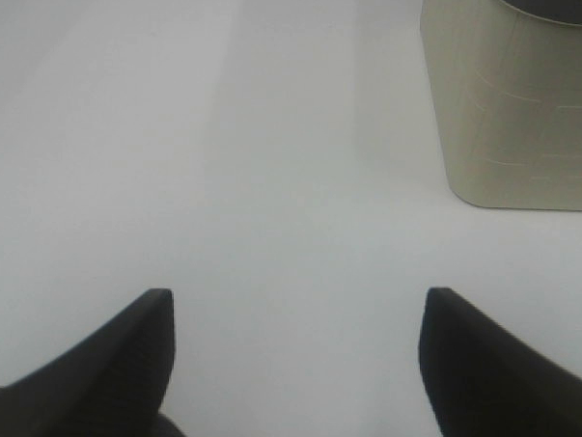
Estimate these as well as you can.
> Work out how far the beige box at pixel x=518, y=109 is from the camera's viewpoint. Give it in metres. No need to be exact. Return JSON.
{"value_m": 0.33}
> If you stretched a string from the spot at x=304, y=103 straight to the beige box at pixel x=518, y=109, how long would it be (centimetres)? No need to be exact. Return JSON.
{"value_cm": 24}
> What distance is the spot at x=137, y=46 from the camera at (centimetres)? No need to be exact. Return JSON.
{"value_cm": 59}
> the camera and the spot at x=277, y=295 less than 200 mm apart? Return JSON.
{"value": false}
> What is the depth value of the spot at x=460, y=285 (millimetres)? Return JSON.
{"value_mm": 388}
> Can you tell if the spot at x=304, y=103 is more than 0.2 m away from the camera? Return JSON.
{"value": true}
